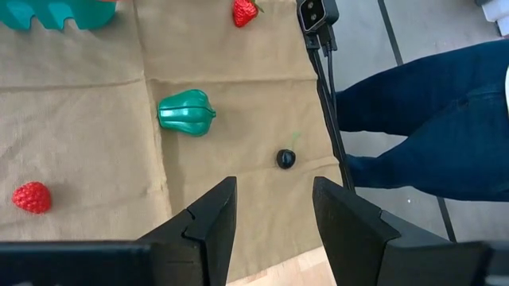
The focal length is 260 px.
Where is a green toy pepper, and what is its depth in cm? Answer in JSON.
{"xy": [186, 114], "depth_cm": 26.1}
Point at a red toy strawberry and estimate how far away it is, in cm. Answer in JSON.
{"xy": [33, 195], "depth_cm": 20.9}
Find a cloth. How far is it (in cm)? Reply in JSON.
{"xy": [126, 171], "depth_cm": 25.4}
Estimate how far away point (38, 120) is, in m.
0.235
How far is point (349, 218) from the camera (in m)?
0.074
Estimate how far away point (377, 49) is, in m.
1.779
